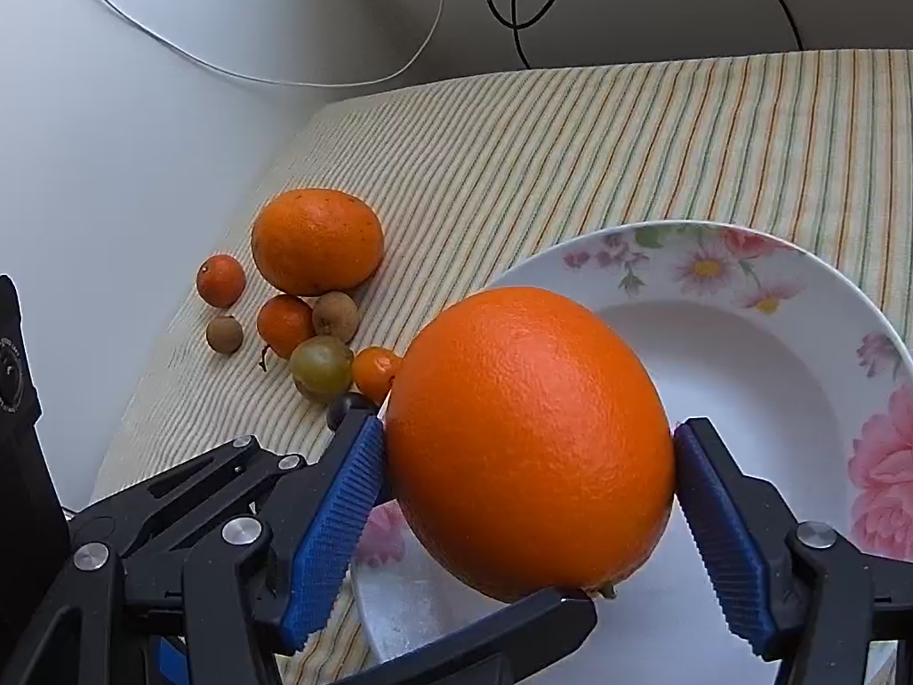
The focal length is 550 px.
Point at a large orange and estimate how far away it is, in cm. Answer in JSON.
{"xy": [526, 427], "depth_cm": 9.5}
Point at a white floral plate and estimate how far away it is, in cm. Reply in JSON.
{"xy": [748, 334], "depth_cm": 15.9}
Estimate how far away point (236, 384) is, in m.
0.301
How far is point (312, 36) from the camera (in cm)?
48.8
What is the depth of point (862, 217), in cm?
17.8
